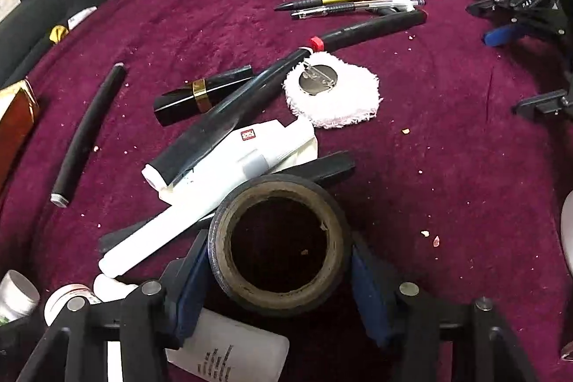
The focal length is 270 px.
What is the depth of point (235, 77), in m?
0.173
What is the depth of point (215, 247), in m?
0.101
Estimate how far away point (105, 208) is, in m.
0.149
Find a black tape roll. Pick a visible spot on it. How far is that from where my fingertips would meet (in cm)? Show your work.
Where the fingertips would meet: pixel (279, 239), depth ~ 12.9 cm
Black tape roll: pixel (277, 186), depth ~ 11.0 cm
Forward = object depth - fingertip depth = 11.0 - 12.9 = -1.9 cm
Right of the fingertips ~ -0.1 cm
Down from the fingertips ~ -2.8 cm
Total distance = sqrt(forward**2 + right**2 + down**2) = sqrt((-1.9)**2 + (-0.1)**2 + (-2.8)**2) = 3.4 cm
